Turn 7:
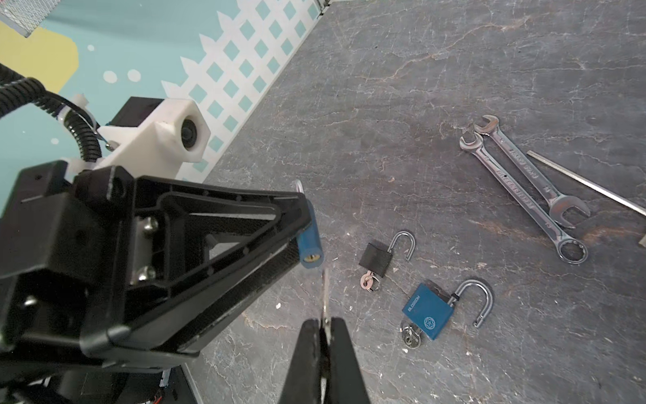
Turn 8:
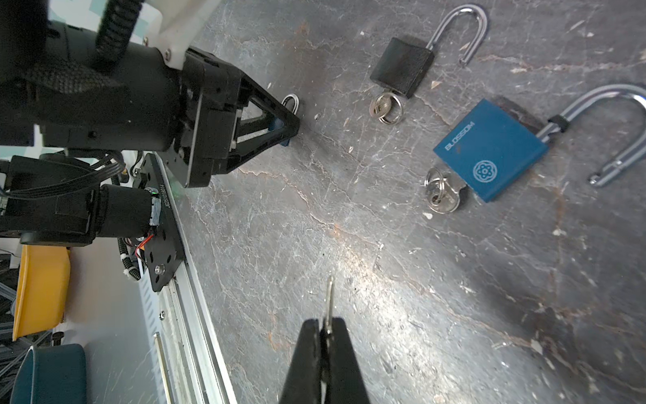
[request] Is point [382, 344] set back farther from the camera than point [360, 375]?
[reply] yes
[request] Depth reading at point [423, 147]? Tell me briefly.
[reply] Close to 16.5 cm.
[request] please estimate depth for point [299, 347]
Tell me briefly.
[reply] 8.1 cm, roughly.
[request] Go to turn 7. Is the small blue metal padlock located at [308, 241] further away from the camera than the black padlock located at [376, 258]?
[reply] no
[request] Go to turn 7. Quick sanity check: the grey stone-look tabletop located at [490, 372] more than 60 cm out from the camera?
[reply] no
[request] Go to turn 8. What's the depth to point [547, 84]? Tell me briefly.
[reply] Looks like 13.0 cm.
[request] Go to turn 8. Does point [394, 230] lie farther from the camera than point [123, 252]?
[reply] no
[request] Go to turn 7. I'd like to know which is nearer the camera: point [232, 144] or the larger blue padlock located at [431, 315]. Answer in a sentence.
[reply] The larger blue padlock located at [431, 315] is nearer the lens.
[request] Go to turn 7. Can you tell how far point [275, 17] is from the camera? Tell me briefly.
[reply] Estimated at 64.4 cm.
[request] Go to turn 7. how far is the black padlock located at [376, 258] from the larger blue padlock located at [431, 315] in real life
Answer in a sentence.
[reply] I get 7.9 cm.
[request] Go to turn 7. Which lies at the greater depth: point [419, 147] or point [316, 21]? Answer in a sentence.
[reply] I think point [316, 21].
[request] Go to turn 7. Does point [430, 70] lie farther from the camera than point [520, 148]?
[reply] yes
